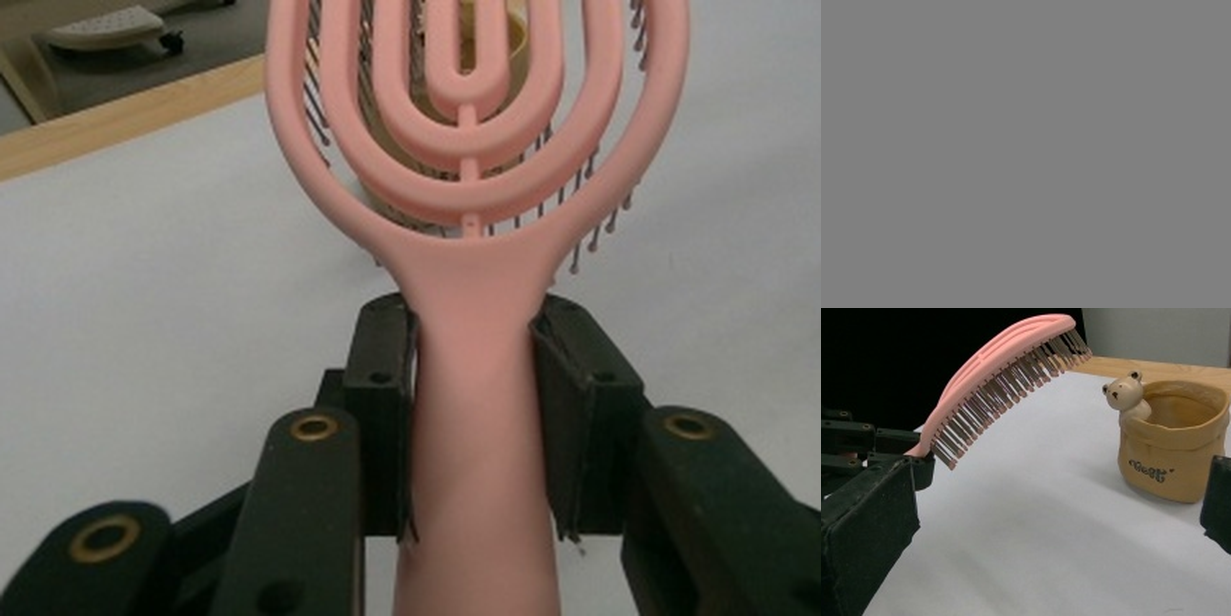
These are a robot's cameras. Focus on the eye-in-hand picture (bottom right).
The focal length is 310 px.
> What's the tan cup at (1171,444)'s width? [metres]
Maybe 0.074m.
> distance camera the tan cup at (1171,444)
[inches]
Roughly 8.4in.
